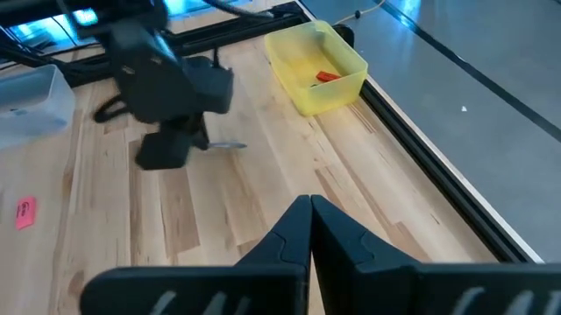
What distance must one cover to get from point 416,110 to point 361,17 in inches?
46.36

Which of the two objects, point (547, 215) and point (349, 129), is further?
point (547, 215)

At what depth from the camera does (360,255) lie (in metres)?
0.06

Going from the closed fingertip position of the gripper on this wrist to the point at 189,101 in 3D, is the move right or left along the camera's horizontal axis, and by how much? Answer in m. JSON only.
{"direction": "left", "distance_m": 0.105}

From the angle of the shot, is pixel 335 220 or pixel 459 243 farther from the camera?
pixel 459 243

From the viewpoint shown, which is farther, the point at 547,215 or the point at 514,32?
the point at 514,32

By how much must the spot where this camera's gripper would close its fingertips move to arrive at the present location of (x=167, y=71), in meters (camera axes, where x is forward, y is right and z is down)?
(0.147, -0.118, -0.097)

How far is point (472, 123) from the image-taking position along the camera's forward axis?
1.60 metres

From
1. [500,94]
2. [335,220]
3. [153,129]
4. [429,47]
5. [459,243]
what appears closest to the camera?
[335,220]

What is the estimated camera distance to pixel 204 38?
655 millimetres

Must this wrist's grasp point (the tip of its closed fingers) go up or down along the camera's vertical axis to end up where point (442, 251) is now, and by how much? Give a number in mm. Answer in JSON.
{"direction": "down", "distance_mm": 92}

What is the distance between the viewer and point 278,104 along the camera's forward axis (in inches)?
20.37

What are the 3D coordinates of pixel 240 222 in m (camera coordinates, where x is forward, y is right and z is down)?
(0.378, -0.061, 0.087)

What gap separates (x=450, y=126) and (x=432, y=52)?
0.76m

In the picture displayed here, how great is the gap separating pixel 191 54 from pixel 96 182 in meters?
0.35

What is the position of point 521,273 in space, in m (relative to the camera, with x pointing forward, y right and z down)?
(0.035, 0.029, 0.014)

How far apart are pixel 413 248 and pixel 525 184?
4.657 ft

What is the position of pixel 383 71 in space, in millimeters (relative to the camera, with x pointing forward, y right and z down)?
(1961, 671, -597)

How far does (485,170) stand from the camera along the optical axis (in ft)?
4.64

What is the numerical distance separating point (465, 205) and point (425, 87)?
5.587 ft

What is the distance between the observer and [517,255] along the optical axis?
0.31 meters

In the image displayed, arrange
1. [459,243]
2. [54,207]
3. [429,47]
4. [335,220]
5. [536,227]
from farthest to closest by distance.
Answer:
[429,47]
[536,227]
[54,207]
[459,243]
[335,220]

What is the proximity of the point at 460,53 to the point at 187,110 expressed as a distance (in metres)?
2.30

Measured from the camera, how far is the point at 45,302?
13.12 inches

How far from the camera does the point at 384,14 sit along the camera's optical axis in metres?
2.44

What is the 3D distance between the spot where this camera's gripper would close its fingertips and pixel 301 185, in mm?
298

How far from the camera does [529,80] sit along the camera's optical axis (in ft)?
5.85
